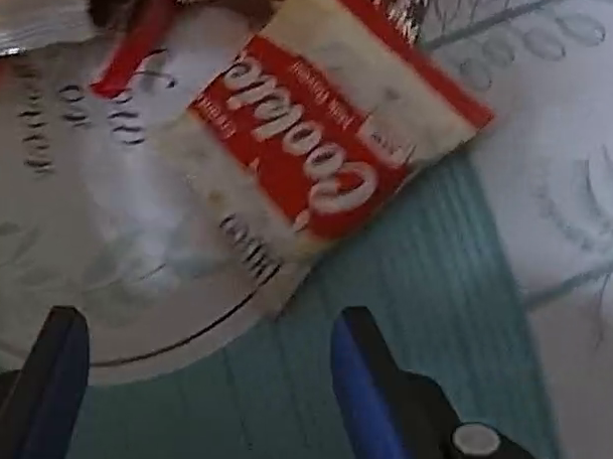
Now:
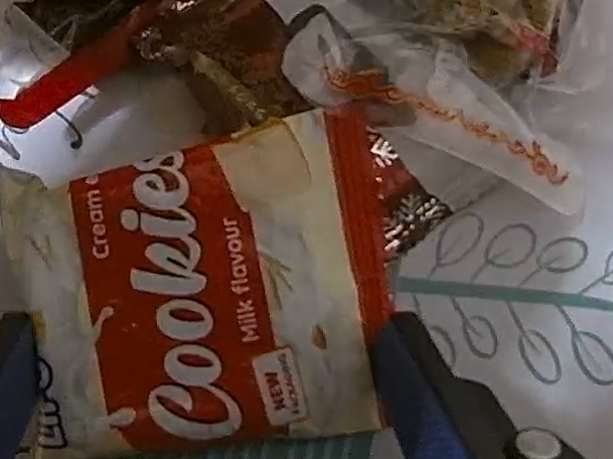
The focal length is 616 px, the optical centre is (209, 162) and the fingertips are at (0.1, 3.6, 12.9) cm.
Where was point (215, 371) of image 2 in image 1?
[339, 155]
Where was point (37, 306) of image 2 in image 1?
[211, 188]
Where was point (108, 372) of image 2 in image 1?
[277, 198]
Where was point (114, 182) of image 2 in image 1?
[213, 88]
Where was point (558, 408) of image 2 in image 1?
[574, 72]
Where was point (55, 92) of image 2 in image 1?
[132, 62]
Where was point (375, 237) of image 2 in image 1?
[391, 24]
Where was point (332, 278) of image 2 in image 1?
[378, 56]
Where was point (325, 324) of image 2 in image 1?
[390, 84]
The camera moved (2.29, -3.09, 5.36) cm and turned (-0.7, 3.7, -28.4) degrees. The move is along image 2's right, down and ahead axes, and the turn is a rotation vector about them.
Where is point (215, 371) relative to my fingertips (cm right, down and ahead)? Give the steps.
In image 1: (339, 155)
Lens distortion: small
Corrected for the turn = (339, 155) rotated by (0.7, -3.7, 28.4) degrees = (289, 200)
Shift in y = 200 − 371 = -171 px
Pixels from centre = 200 − 162 = 38 px
Depth = (focal length × move down − pixels from centre × move ahead) ÷ shift = (616 × (-3.09) − 38 × 5.36) ÷ (-171) = (-1903.44 − 203.68) ÷ (-171) = -2107.12 ÷ (-171) = 12.3 cm
Right of the camera ≈ 0.1 cm
Down from the camera ≈ 4.4 cm
From the fingertips = (right, down, depth) − fingertips = (0.1, 4.4, 12.3) − (0.1, 3.6, 12.9) = (0.0, 0.8, -0.6) cm
Between the fingers? yes
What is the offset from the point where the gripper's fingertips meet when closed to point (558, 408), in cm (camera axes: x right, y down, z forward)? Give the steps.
In image 1: (574, 72)
Lens distortion: too large to triangulate
Depth ≈ 11.4 cm
Right of the camera ≈ 7.8 cm
Down from the camera ≈ 5.5 cm
From the fingertips = (right, down, depth) − fingertips = (7.8, 5.5, 11.4) − (0.1, 3.6, 12.9) = (7.7, 1.9, -1.5) cm
Between the fingers? no
